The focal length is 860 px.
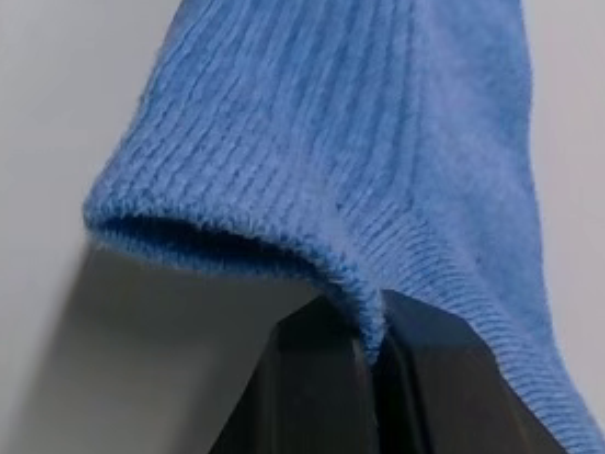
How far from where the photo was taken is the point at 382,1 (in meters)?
0.13

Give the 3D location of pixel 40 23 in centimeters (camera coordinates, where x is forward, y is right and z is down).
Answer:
(11.7, -3.6, -2.8)

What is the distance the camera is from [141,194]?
0.298 ft

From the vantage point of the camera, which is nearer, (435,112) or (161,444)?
(161,444)

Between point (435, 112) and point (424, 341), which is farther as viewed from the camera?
point (435, 112)

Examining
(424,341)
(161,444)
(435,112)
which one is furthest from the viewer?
(435,112)

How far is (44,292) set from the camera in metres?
0.11

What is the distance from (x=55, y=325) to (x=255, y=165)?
33mm

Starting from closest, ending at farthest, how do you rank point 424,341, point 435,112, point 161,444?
point 424,341 → point 161,444 → point 435,112

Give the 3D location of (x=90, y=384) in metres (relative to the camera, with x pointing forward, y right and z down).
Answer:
(0.106, -0.026, 0.020)

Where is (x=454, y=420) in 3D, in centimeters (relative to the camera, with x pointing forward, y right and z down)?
(6.9, 1.2, 1.6)

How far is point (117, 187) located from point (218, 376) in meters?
0.03

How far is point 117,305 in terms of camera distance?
11.0 cm

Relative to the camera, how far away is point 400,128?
12.2 cm

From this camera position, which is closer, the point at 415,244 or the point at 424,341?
the point at 424,341

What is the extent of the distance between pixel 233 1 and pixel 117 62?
18 mm

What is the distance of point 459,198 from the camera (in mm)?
134

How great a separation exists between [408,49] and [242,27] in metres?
0.03

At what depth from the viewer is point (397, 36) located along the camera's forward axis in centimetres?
12.8

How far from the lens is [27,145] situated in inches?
4.36

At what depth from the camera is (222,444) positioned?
0.07 meters

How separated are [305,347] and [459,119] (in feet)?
0.25

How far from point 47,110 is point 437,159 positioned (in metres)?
0.06
